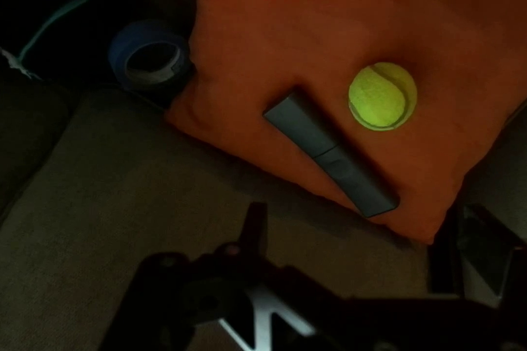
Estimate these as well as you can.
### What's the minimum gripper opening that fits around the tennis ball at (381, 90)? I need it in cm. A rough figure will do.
6

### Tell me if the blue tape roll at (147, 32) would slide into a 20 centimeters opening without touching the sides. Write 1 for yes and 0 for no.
1

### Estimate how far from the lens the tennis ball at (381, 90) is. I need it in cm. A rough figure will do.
31

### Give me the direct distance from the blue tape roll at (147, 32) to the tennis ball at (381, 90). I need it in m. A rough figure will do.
0.31

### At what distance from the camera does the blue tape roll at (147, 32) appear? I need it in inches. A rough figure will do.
18

